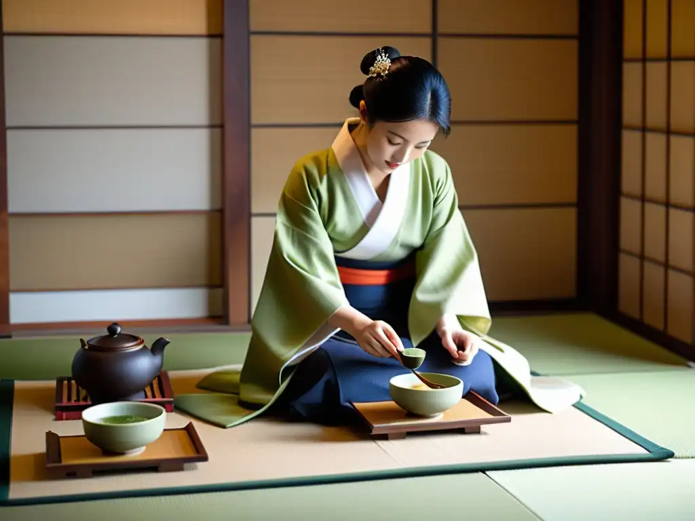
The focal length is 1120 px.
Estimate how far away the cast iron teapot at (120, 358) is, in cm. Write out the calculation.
Edge pixels: (71, 363), (163, 363)
Physical span ≈ 29.9 cm
Span in pixels = 163 - 71 = 92 px
Distance from the camera = focal length × physical span / span in pixels = 1120 × 29.9 / 92 = 364.0 cm
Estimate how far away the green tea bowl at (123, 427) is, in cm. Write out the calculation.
Edge pixels: (81, 420), (166, 420)
Physical span ≈ 23.7 cm
Span in pixels = 166 - 81 = 85 px
Distance from the camera = focal length × physical span / span in pixels = 1120 × 23.7 / 85 = 312.3 cm
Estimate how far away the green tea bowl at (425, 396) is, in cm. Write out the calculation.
Edge pixels: (389, 393), (463, 393)
Physical span ≈ 22.6 cm
Span in pixels = 463 - 389 = 74 px
Distance from the camera = focal length × physical span / span in pixels = 1120 × 22.6 / 74 = 342.1 cm
